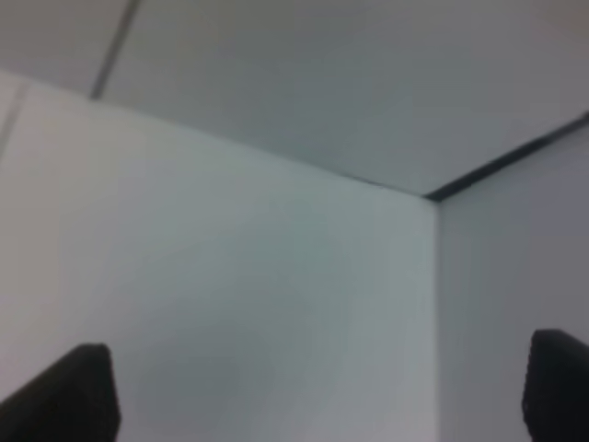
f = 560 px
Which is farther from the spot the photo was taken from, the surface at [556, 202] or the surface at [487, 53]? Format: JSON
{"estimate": "surface at [556, 202]"}
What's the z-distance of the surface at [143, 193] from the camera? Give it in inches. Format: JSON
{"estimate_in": 21.2}
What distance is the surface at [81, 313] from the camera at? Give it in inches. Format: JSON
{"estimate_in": 18.6}
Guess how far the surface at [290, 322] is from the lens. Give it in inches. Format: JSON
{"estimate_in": 22.2}
